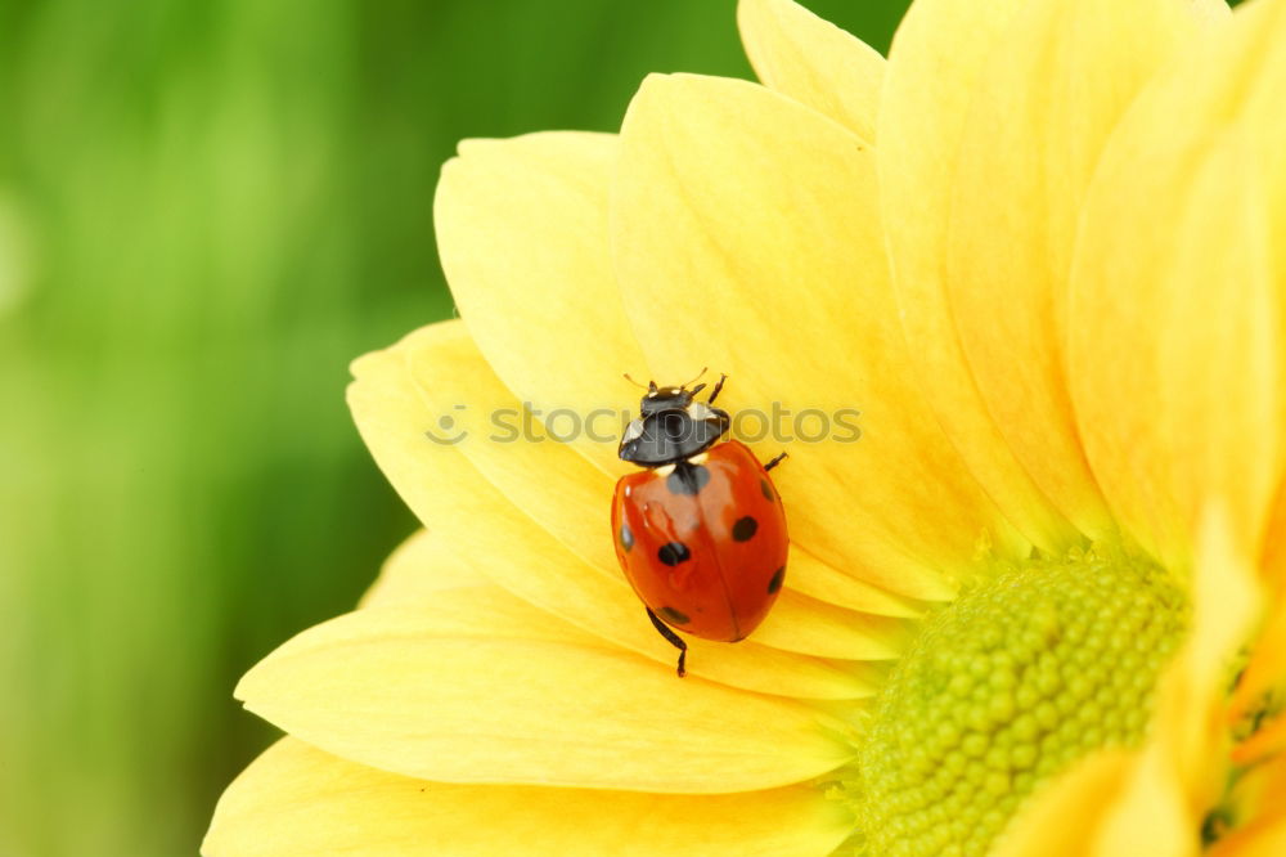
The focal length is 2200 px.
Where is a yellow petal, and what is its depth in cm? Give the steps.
Location: (525, 703)
Edge pixels: (257, 667), (849, 749)
Span in pixels = sqrt((849 - 257)**2 + (749 - 667)**2) = 598 px
Actual span ~ 1.8 cm
Depth = focal length * actual span / span in pixels = 2200 * 1.8 / 598 = 6.6 cm
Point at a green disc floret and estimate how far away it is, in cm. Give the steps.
Location: (1010, 696)
Edge pixels: (855, 838), (1159, 568)
Span in pixels = sqrt((1159 - 855)**2 + (838 - 568)**2) = 407 px
Actual span ~ 1.2 cm
Depth = focal length * actual span / span in pixels = 2200 * 1.2 / 407 = 6.5 cm
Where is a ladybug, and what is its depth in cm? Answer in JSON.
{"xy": [697, 520], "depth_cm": 6.6}
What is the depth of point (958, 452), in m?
0.064
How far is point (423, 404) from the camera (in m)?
0.070
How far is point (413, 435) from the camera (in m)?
0.070
